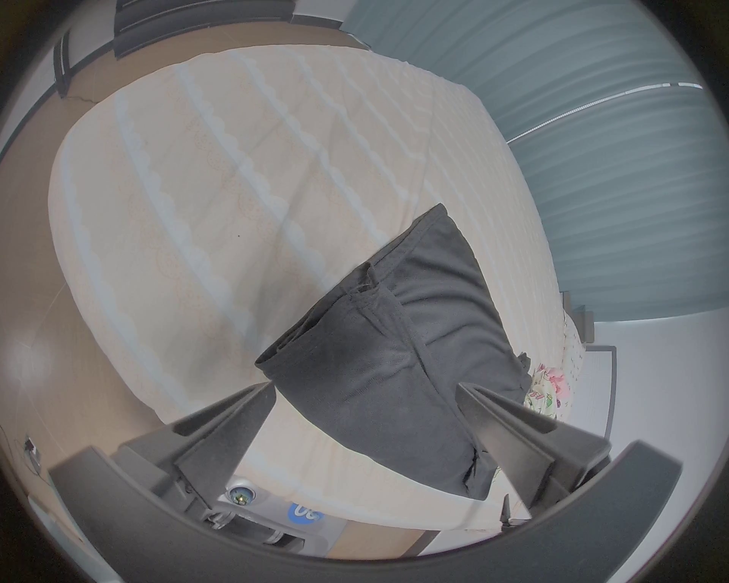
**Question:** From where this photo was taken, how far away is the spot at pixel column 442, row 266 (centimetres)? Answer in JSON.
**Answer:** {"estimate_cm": 24.6}

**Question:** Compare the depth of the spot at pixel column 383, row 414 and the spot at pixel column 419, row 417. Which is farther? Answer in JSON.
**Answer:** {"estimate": "spot at pixel column 419, row 417"}

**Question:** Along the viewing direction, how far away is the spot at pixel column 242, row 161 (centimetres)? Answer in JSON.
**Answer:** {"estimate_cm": 14.0}

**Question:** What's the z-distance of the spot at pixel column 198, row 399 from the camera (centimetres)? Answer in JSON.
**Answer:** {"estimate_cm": 10.9}

